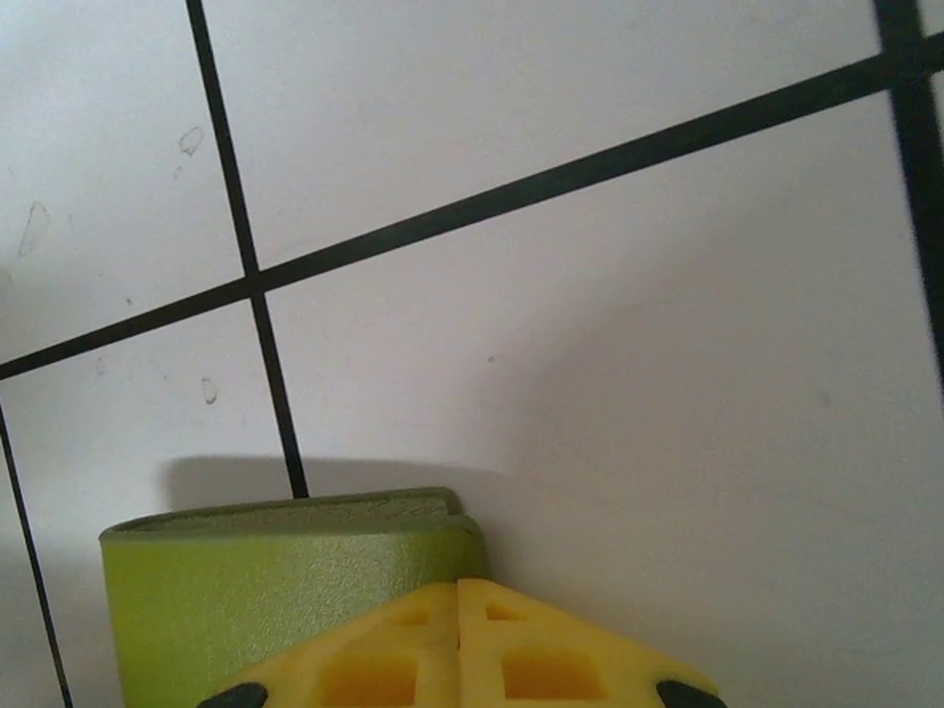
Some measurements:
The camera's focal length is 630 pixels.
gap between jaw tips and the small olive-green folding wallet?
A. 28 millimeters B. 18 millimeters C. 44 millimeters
C.
